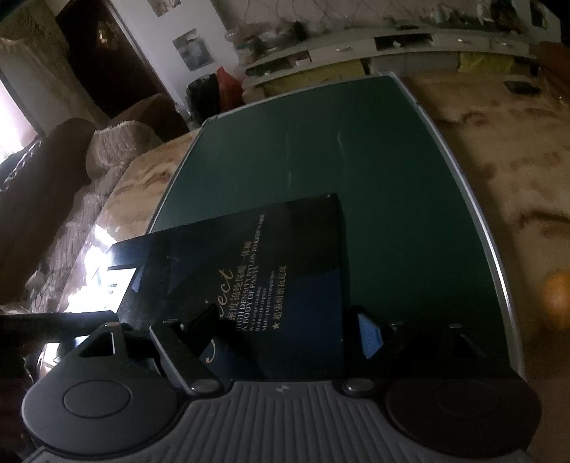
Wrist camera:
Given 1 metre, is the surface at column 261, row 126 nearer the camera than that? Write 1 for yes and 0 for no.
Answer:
1
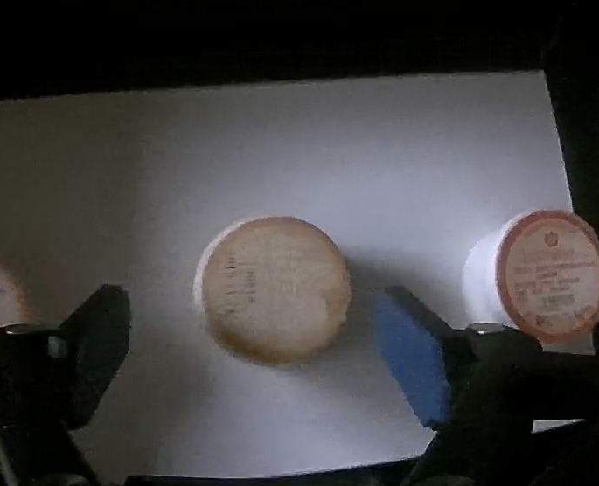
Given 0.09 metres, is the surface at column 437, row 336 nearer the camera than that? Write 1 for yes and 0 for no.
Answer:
0
